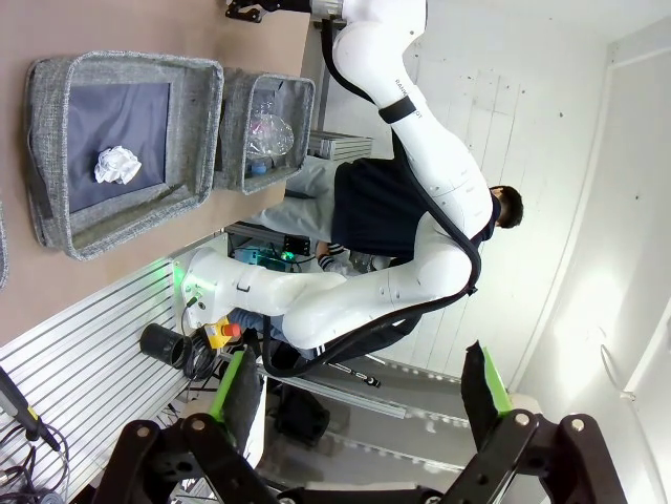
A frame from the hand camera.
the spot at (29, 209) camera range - 0.32 meters
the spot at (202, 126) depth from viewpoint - 0.54 meters
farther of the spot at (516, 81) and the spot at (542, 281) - the spot at (542, 281)
